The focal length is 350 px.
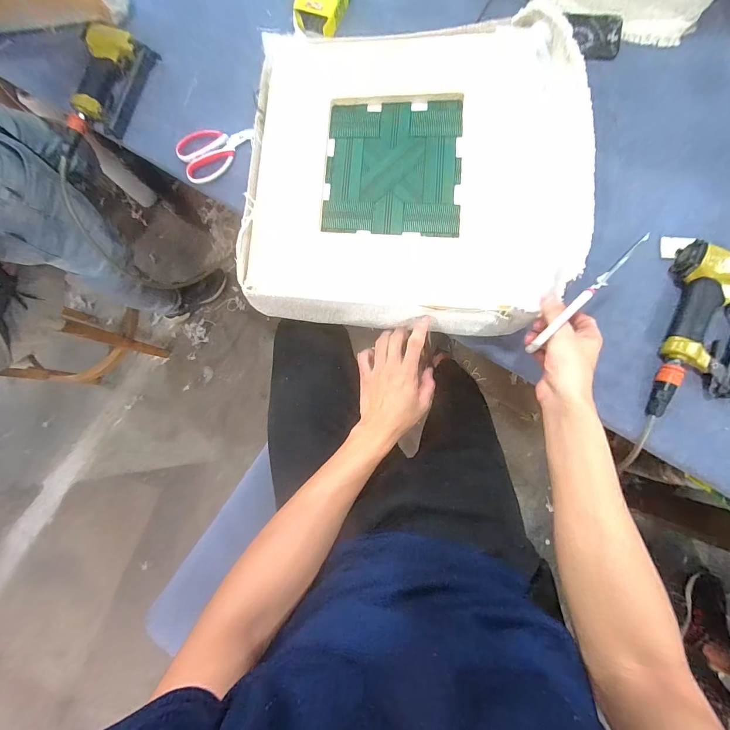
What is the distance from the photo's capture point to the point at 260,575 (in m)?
0.350

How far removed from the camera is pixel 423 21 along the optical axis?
656mm

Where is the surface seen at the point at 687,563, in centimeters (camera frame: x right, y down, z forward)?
(107.2, 66.1, 117.1)

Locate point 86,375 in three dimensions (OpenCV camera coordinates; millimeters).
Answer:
(-965, 38, 1220)

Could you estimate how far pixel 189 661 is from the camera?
295mm

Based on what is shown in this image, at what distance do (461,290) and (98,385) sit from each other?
60.14 inches

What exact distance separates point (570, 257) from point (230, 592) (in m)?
0.548

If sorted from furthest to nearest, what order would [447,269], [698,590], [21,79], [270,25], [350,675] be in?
[698,590] > [21,79] > [270,25] > [447,269] > [350,675]

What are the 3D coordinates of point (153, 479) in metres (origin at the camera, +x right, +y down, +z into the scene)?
(-0.799, 0.432, 1.328)

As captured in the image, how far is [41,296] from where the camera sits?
897 millimetres

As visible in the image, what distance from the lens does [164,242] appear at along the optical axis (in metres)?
1.573

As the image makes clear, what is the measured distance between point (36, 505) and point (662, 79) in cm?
219.1

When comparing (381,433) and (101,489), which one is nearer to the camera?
(381,433)

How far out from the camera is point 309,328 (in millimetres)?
554

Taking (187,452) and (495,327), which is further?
(187,452)

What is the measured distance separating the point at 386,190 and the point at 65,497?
1.630 meters

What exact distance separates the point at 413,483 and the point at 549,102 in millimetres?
588

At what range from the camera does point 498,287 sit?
0.482 m

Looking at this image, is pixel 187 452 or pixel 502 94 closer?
pixel 502 94

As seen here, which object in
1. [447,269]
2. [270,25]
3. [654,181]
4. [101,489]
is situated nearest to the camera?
[447,269]

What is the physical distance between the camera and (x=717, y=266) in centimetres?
50.5

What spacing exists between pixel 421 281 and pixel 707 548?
1414 millimetres

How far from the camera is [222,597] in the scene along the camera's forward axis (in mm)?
339
